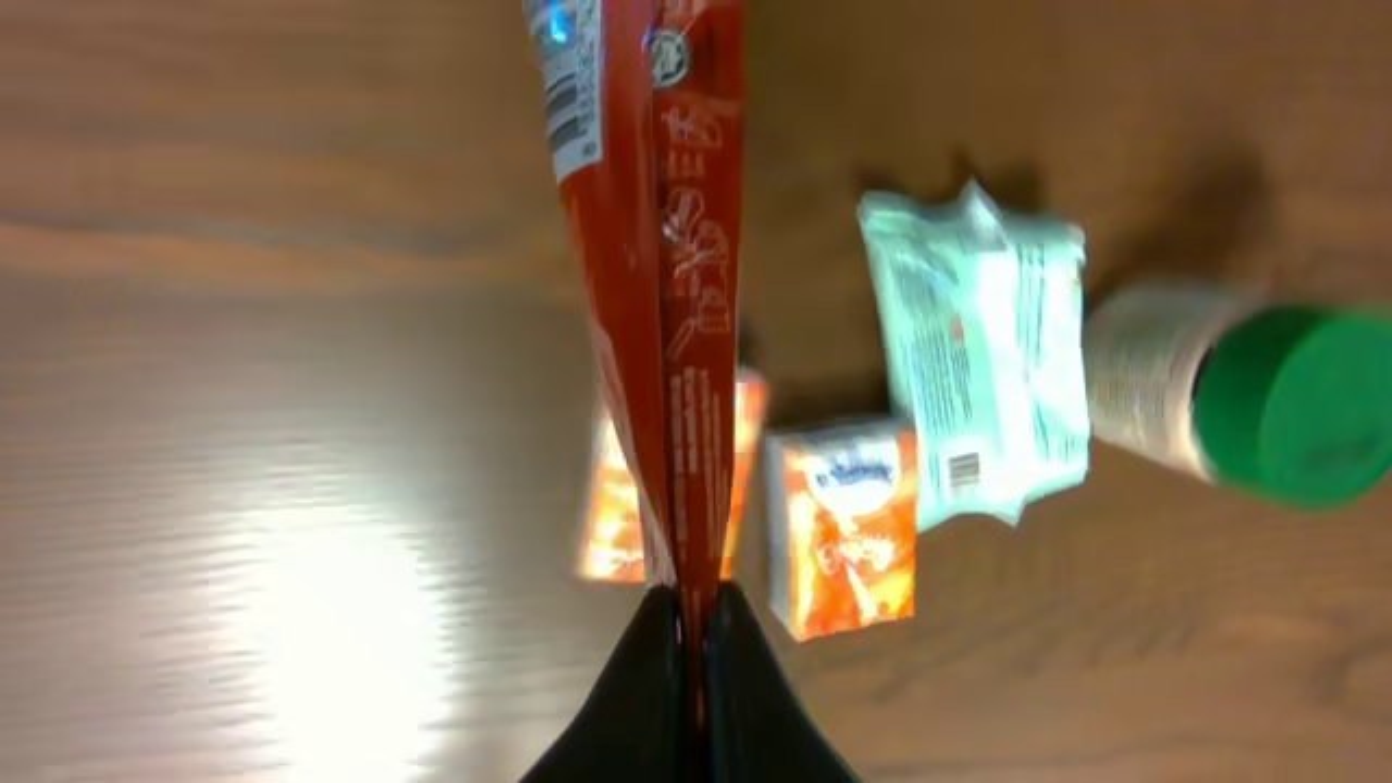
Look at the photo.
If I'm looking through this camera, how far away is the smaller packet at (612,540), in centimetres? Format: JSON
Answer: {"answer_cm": 23.9}
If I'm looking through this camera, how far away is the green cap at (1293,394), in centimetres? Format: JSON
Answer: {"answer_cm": 21.5}
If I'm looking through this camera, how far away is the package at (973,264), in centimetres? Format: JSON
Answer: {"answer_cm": 23.9}
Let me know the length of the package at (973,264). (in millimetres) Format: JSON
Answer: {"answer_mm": 127}
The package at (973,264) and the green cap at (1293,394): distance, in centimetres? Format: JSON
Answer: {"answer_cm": 10.2}
